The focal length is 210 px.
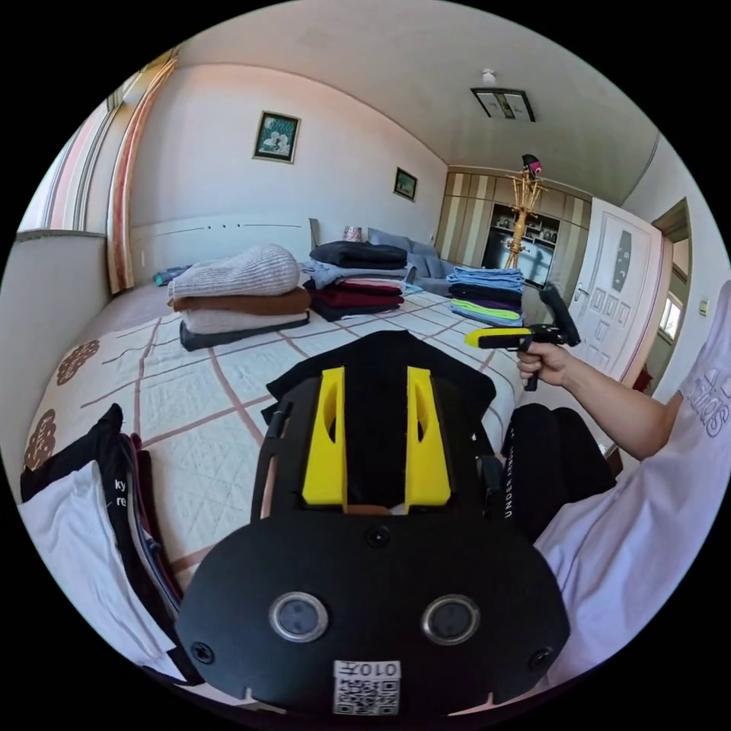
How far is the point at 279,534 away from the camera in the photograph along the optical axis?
0.150 ft

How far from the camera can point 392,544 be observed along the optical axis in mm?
45

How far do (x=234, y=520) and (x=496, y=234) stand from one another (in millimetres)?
5548

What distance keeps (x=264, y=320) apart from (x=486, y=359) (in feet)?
2.48

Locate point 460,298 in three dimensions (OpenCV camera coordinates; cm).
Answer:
(55.9, -45.4, 117.6)

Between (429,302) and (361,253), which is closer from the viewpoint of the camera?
(361,253)

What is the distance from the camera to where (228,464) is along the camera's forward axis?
255 millimetres

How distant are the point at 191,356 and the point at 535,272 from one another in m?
5.36

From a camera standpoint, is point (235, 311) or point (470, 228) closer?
point (235, 311)

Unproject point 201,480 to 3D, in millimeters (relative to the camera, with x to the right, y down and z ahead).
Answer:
(-233, 150, 222)

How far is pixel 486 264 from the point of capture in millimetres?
3947

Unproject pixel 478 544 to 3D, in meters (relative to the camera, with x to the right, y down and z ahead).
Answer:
(0.030, 0.047, 0.042)

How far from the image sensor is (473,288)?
1.08m

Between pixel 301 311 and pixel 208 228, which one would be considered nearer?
pixel 301 311

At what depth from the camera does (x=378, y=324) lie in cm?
83.1

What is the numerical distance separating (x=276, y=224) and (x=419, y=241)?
313.7 cm

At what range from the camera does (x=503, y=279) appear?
99.2cm

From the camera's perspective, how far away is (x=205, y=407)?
342 mm

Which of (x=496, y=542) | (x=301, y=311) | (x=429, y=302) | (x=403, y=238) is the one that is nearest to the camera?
(x=496, y=542)

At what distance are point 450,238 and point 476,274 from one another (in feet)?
14.27

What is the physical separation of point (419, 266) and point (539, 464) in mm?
3923

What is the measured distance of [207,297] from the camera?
44.0 centimetres

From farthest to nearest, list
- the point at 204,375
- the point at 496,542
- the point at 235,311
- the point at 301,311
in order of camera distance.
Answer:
the point at 301,311
the point at 235,311
the point at 204,375
the point at 496,542
